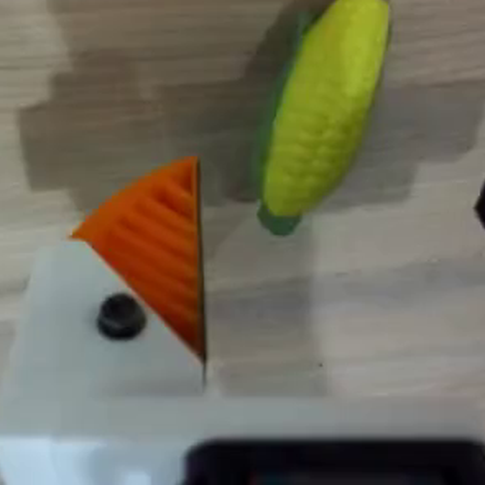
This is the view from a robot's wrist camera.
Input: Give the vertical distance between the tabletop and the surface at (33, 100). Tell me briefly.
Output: Its height is 0.0 in.
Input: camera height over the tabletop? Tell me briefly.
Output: It's 8.3 in up.
